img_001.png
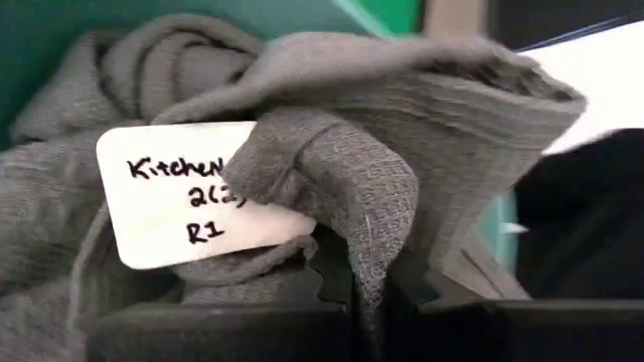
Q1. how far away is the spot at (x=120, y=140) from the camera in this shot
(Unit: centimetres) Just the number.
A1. 8.5

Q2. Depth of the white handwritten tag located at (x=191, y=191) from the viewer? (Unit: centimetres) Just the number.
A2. 9.2

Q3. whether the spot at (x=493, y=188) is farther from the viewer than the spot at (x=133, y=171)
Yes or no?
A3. Yes.

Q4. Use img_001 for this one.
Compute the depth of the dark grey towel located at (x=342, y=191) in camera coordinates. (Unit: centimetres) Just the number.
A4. 8.8

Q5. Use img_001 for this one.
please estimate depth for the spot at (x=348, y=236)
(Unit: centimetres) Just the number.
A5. 8.6

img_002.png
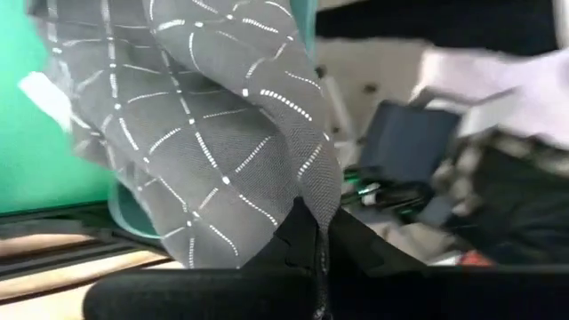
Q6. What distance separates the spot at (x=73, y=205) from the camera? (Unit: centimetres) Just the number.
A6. 35.2

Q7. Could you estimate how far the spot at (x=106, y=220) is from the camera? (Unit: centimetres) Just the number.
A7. 35.8

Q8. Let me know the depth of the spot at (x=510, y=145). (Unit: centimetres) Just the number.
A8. 95.3

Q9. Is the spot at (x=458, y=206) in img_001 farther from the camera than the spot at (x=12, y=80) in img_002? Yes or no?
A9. No.

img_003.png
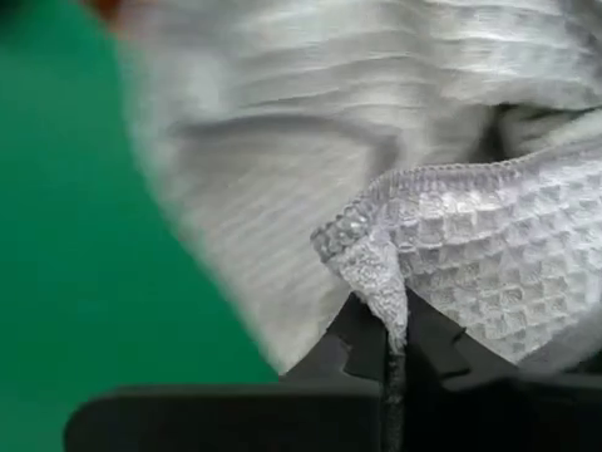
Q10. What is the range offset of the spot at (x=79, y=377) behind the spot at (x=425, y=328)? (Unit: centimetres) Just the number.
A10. 21.3

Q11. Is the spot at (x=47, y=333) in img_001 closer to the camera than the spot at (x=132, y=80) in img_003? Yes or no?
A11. Yes.

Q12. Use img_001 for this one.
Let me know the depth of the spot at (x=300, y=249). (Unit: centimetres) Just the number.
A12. 10.3

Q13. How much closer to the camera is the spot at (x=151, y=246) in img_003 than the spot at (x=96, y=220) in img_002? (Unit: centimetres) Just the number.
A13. 8.4

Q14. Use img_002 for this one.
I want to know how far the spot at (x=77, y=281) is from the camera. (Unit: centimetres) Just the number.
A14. 37.8

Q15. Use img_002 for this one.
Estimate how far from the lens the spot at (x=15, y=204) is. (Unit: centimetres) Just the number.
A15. 32.2

